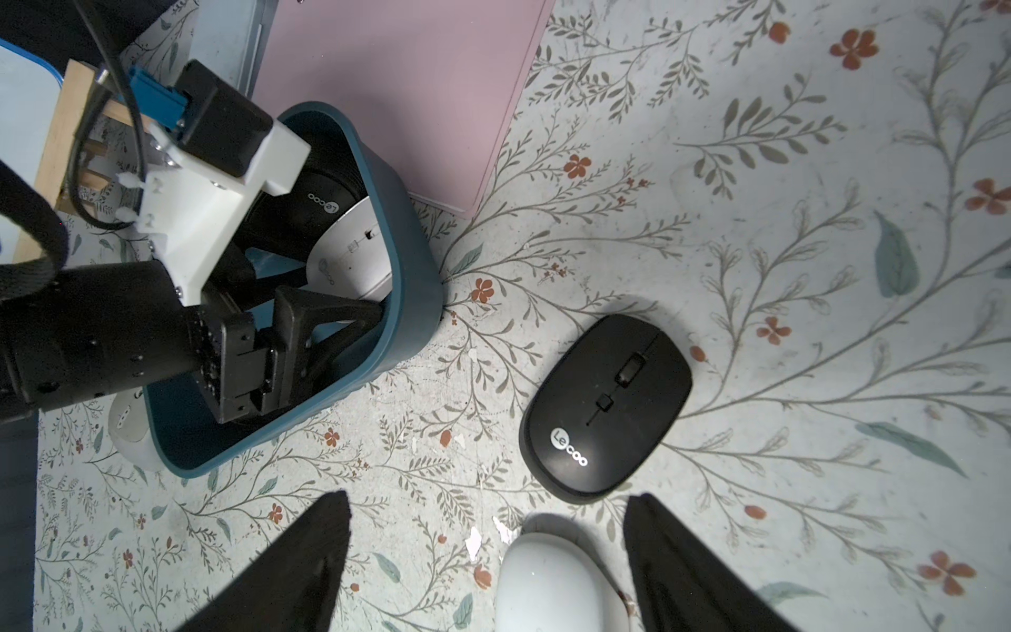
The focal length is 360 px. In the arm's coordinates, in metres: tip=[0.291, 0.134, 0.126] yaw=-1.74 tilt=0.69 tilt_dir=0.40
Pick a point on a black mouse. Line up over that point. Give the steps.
Black mouse: pixel (608, 400)
Going straight down, the gripper lands at: (564, 439)
Offset right in the image: about 0.020 m
Offset up in the image: about 0.018 m
Image right, in the arm's axes = (cos(yaw), sin(yaw)) = (cos(-1.74), sin(-1.74)) = (-0.168, -0.986)
Image up, in the arm's axes = (-sin(yaw), cos(yaw)) = (0.986, -0.168)
Move = offset right * image right + offset up * image up = 0.020 * (-0.168, -0.986) + 0.018 * (0.986, -0.168) = (0.014, -0.023) m
New position = tip + move = (0.291, 0.134) + (0.014, -0.023) = (0.305, 0.111) m
Length of the move = sqrt(0.014^2 + (-0.023)^2) = 0.027 m
Lined up before the move (within 0.02 m)? 0.027 >= 0.02, so no
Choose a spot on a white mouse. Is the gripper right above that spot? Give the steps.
White mouse: pixel (556, 593)
Going straight down, the gripper lands at: (564, 439)
Offset right in the image: about -0.008 m
Offset up in the image: about -0.073 m
Image right, in the arm's axes = (cos(yaw), sin(yaw)) = (cos(-1.74), sin(-1.74)) = (-0.168, -0.986)
Image up, in the arm's axes = (-sin(yaw), cos(yaw)) = (0.986, -0.168)
Move = offset right * image right + offset up * image up = -0.008 * (-0.168, -0.986) + (-0.073) * (0.986, -0.168) = (-0.071, 0.020) m
New position = tip + move = (0.291, 0.134) + (-0.071, 0.020) = (0.220, 0.154) m
Length of the move = sqrt((-0.071)^2 + 0.020^2) = 0.074 m
Lined up (within 0.02 m)? 0.074 >= 0.02, so no
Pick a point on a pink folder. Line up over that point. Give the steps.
Pink folder: pixel (419, 67)
Going straight down, the gripper lands at: (564, 439)
Offset right in the image: about -0.105 m
Offset up in the image: about 0.228 m
Image right, in the arm's axes = (cos(yaw), sin(yaw)) = (cos(-1.74), sin(-1.74)) = (-0.168, -0.986)
Image up, in the arm's axes = (-sin(yaw), cos(yaw)) = (0.986, -0.168)
Move = offset right * image right + offset up * image up = -0.105 * (-0.168, -0.986) + 0.228 * (0.986, -0.168) = (0.242, 0.065) m
New position = tip + move = (0.291, 0.134) + (0.242, 0.065) = (0.533, 0.199) m
Length of the move = sqrt(0.242^2 + 0.065^2) = 0.251 m
Lined up before the move (within 0.02 m)? 0.251 >= 0.02, so no
